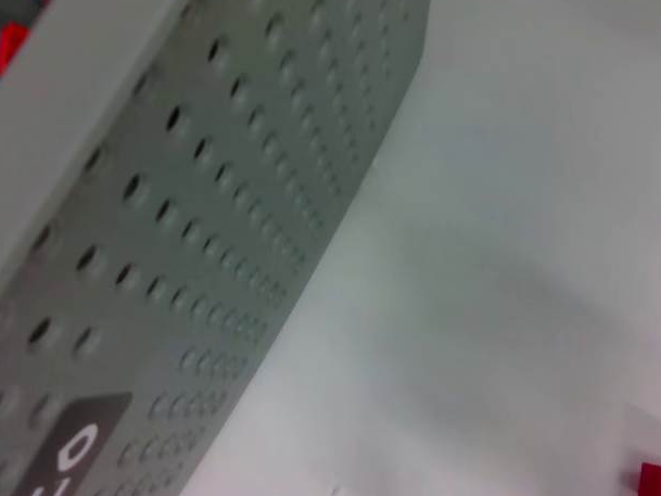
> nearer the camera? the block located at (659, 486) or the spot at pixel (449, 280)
The block located at (659, 486) is closer to the camera.
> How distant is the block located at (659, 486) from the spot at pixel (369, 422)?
It's about 7.9 centimeters.
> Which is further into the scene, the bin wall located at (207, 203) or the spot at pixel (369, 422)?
The spot at pixel (369, 422), I'd say.
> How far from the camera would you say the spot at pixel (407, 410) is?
The camera is 19.8 centimeters from the spot at pixel (407, 410).
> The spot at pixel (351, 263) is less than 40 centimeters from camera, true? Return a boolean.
True
